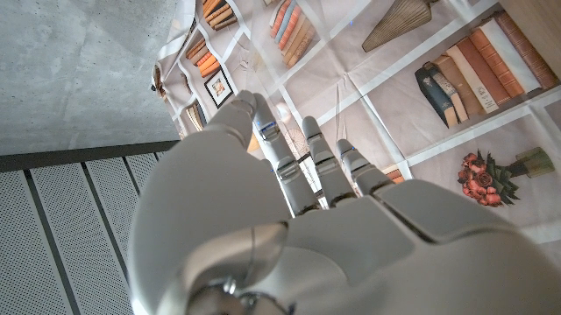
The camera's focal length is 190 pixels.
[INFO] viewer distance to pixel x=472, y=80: 14 inches
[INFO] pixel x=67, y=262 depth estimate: 35 inches
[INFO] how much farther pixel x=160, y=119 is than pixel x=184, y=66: 21 inches
